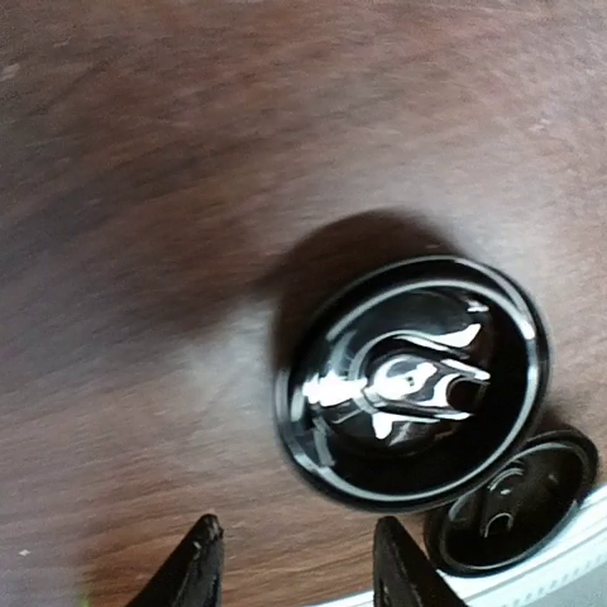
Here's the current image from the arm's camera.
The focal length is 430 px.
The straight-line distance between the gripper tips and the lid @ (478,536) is thirteen centimetres.
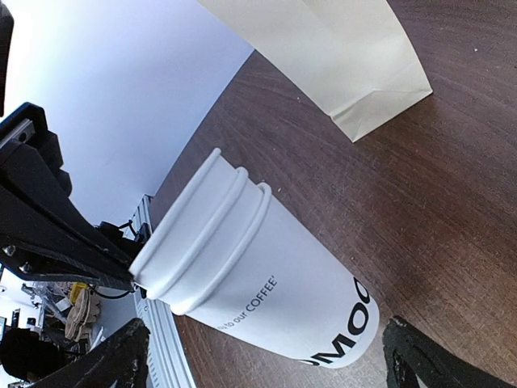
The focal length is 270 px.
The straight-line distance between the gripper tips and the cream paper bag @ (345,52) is twenty-two centimetres.
